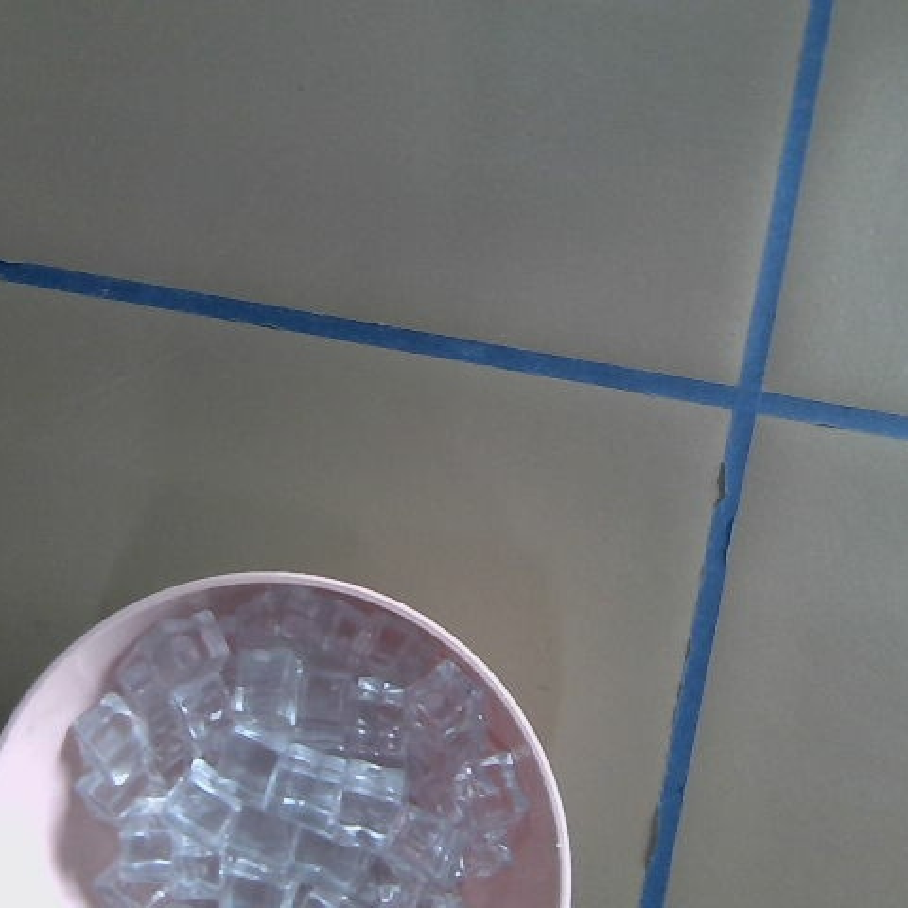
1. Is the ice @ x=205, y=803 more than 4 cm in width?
No
